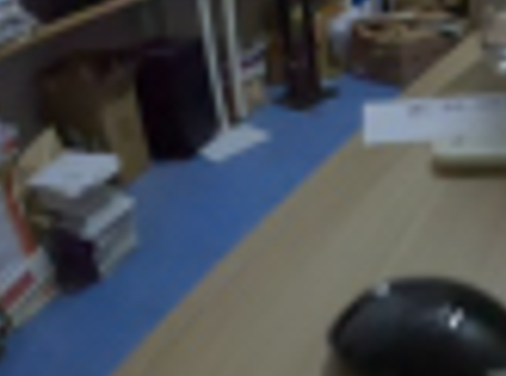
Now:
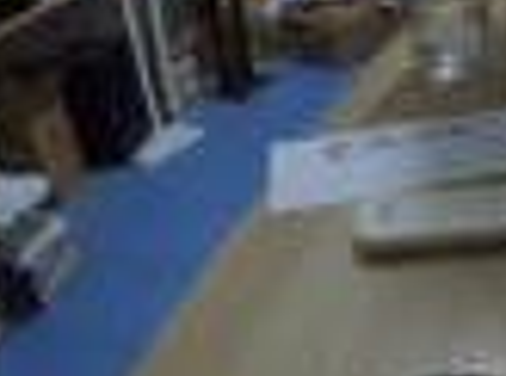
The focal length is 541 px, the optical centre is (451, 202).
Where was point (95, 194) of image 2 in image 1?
[159, 183]
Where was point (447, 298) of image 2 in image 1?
[499, 198]
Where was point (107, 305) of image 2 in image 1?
[165, 281]
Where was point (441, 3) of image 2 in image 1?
[505, 8]
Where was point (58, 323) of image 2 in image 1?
[113, 293]
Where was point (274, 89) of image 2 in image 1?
[338, 102]
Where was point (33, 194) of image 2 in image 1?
[103, 170]
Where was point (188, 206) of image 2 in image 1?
[250, 200]
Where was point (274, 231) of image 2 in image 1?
[367, 155]
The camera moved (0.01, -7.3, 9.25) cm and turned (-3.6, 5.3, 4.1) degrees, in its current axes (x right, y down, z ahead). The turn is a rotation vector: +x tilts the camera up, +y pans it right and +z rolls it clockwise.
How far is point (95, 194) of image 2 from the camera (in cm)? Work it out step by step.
Match in image 1: (159, 183)
Lens distortion: too large to triangulate
Depth ≈ 167.1 cm
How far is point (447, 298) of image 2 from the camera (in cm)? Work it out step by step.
Match in image 1: (499, 198)
Lens distortion: small
With the camera's turn undone = (499, 198) rotated by (3.6, -5.3, -4.1) degrees = (447, 162)
Parallax in y = 162 - 298 = -136 px
Pixels from centre = 162 - 202 = -40 px
Depth = (focal length · move down - pixels from centre · move ahead) / parallax = (541 · (-7.3) - (-40) · 9.25) / (-136) = (-3949.3 - (-370)) / (-136) = -3579.3 / (-136) = 26.3 cm
